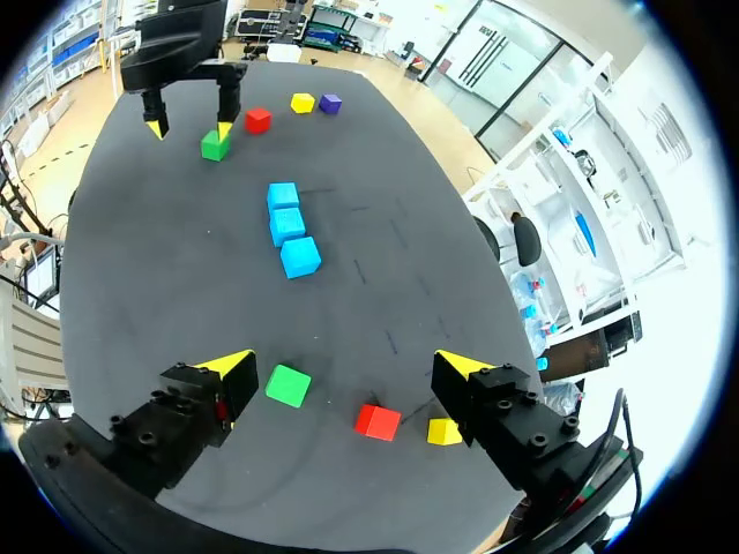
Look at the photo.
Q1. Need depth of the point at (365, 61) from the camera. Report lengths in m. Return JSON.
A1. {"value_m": 2.619}

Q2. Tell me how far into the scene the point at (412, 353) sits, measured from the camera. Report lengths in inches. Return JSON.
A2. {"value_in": 10.6}

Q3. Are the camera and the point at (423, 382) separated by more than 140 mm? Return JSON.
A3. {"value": true}

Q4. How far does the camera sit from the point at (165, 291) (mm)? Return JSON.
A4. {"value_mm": 190}

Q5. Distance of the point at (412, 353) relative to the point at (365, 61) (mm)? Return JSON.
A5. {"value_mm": 3931}

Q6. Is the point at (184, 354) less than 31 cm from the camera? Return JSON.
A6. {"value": true}

